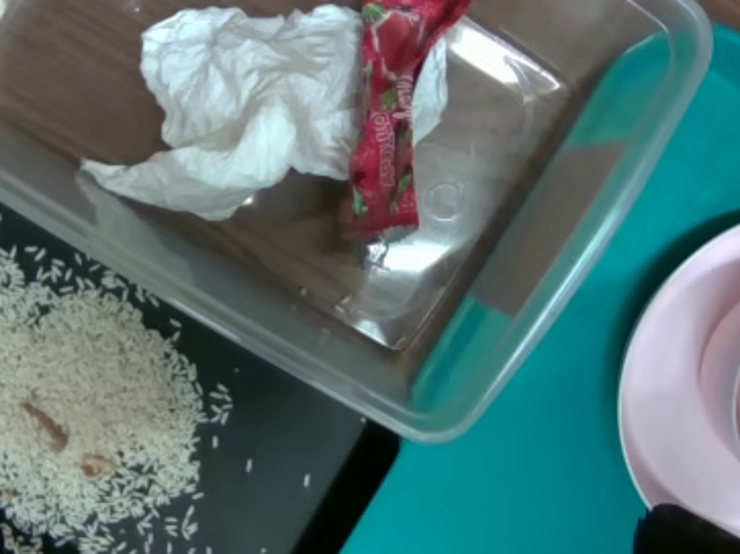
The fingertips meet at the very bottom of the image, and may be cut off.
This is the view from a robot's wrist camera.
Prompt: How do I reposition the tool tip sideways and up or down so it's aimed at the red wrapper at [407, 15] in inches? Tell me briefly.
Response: That's 1.5 inches to the right and 2.2 inches up.

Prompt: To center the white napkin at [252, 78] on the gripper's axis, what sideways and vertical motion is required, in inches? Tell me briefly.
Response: You'd move 1.1 inches to the left and 1.2 inches up.

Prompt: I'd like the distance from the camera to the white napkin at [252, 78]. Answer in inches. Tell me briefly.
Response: I'd estimate 11.0 inches.

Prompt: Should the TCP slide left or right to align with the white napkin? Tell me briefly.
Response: My answer: left.

